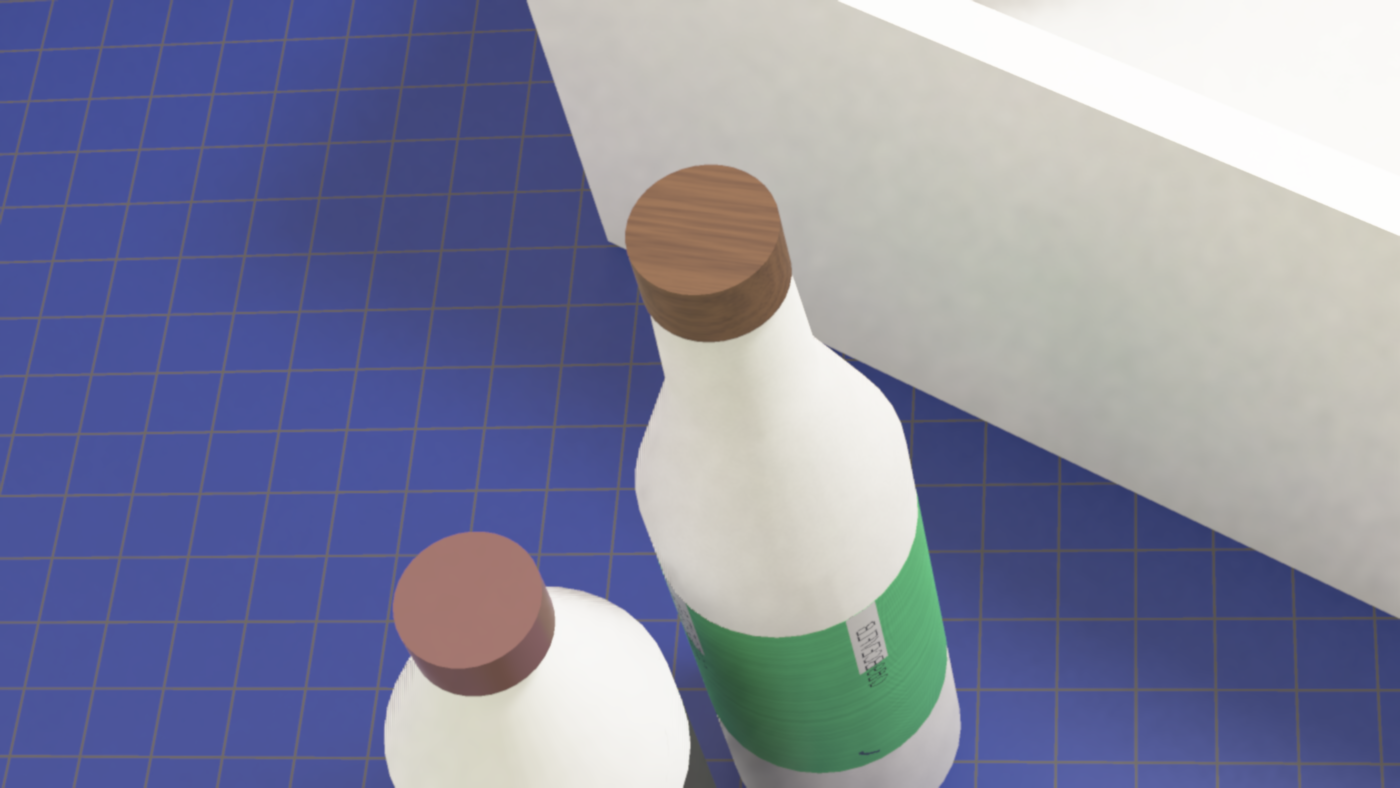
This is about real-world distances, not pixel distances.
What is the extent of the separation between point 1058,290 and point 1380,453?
0.283ft

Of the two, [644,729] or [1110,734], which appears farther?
[1110,734]

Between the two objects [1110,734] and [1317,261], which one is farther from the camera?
[1110,734]

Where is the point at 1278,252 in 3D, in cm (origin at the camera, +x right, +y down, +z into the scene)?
(12.6, -3.1, 62.1)

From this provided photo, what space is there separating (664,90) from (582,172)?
0.117m

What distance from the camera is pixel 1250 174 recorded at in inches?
23.71

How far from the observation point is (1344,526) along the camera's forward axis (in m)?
0.705

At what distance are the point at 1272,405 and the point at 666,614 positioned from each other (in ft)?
0.583

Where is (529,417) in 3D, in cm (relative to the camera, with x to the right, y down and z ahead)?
(-4.8, 0.7, 80.2)

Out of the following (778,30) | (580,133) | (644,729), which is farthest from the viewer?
(580,133)

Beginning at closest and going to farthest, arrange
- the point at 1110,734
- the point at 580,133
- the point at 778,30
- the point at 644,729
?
the point at 644,729 → the point at 778,30 → the point at 1110,734 → the point at 580,133

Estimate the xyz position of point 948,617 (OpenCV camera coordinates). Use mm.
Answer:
(65, 59, 749)

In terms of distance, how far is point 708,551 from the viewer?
0.603 metres

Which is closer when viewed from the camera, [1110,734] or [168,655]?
[1110,734]

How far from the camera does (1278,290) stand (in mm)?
633

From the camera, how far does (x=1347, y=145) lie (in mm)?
801

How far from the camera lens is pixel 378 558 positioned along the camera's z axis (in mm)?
786

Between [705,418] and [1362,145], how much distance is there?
30.0cm

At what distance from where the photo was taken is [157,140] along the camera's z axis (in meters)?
0.876

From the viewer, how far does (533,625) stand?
55.3cm

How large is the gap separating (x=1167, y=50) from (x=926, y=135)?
0.599ft

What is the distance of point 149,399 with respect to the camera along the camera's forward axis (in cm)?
82.6

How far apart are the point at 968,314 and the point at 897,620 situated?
0.385ft
